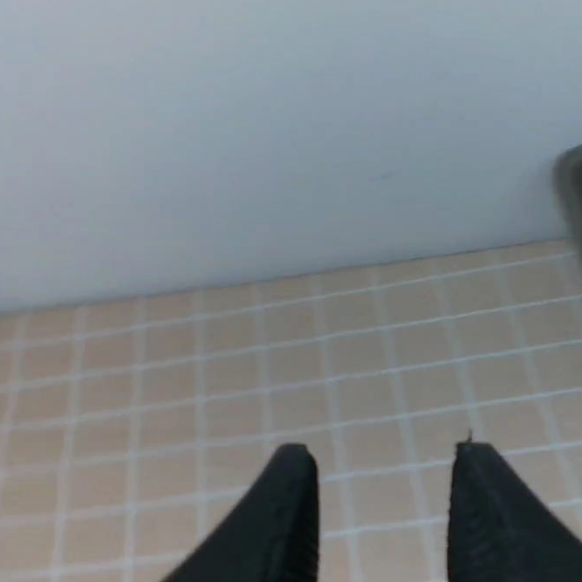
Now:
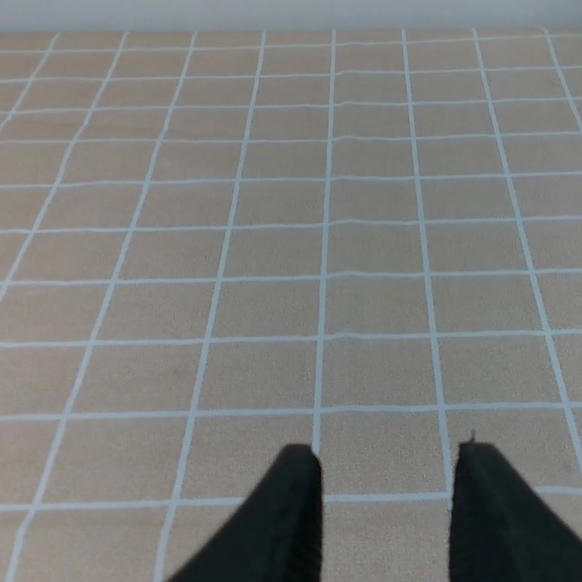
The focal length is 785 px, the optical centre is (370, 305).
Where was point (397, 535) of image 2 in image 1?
out of view
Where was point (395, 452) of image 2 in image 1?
out of view
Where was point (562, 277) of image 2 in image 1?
hidden
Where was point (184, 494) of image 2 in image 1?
out of view
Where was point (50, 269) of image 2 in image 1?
out of view
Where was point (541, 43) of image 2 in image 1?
[498, 274]
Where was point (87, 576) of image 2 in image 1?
out of view
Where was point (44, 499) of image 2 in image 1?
out of view
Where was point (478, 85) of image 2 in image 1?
[448, 342]
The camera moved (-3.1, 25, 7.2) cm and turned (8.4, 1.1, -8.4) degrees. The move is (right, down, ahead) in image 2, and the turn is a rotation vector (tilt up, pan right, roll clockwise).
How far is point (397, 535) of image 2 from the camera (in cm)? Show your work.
In image 1: out of view, so can't triangulate
Depth ~ 26.1 cm
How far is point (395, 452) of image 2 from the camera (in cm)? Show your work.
In image 1: out of view, so can't triangulate
Depth ~ 28.5 cm
